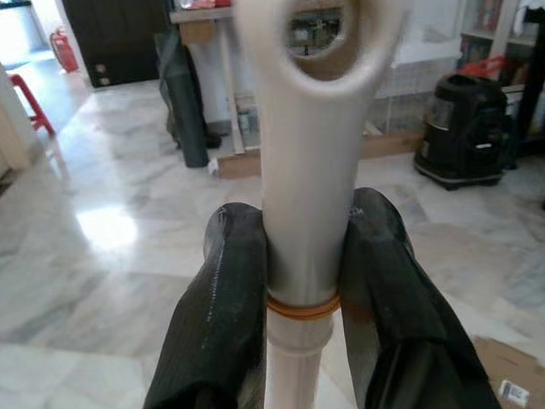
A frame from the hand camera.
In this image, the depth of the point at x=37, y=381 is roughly 36.2 inches.
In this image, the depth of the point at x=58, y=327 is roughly 41.4 inches.
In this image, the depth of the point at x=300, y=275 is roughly 3.4 inches.
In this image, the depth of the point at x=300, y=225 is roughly 3.1 inches.
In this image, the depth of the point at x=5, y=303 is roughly 45.3 inches.
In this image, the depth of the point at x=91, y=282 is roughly 47.1 inches.
